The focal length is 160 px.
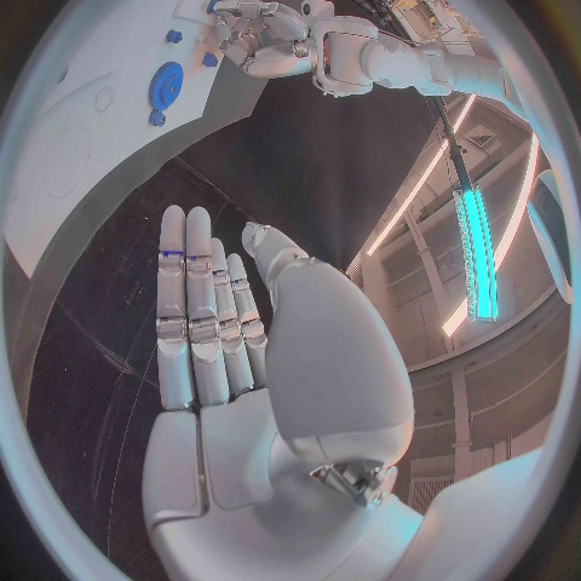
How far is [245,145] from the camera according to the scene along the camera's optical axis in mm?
735

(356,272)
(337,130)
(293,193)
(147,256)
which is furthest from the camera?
(356,272)

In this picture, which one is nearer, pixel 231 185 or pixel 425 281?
pixel 231 185

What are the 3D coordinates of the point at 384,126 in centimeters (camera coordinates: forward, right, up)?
(66.3, 58.3, 76.9)

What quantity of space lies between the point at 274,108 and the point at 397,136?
75.7 centimetres

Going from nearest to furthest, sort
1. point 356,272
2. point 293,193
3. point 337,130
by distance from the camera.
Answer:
1. point 337,130
2. point 293,193
3. point 356,272

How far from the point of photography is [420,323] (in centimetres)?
203.7

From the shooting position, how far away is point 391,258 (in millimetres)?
2750

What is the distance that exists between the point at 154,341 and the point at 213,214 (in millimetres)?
608

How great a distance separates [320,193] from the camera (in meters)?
0.961

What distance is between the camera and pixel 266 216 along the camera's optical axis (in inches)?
40.88

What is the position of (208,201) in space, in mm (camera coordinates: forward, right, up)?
(835, -437, 413)

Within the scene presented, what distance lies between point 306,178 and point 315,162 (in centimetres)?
9.3

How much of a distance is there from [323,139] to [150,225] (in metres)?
0.946

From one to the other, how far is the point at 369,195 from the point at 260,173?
741mm

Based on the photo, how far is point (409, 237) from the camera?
244.9 centimetres

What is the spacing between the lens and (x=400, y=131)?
665 mm

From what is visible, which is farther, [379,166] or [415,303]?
[415,303]

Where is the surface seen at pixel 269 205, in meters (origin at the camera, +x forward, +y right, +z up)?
(0.990, -0.097, 0.437)

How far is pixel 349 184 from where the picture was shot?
3.031 ft

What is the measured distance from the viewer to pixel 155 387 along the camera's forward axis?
0.508m

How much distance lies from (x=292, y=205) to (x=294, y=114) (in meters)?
0.456

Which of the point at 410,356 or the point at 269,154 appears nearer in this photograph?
the point at 269,154
